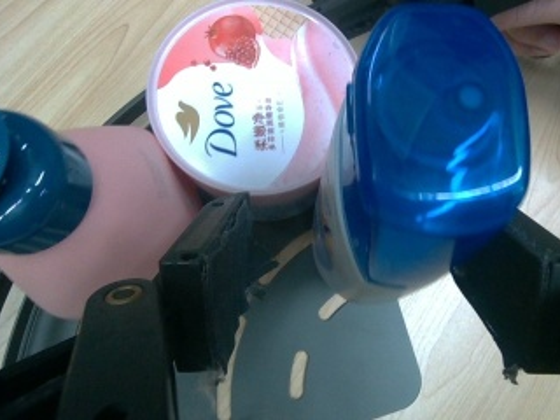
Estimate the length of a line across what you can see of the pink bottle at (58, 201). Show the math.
Physical span ≈ 6.2 cm
Opposite edges: (32, 300), (79, 129)
Span in pixels = √((79 − 32)² + (300 − 129)²) = 177 px
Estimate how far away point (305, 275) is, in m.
0.221
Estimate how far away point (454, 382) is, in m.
0.218
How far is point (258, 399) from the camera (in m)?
0.205
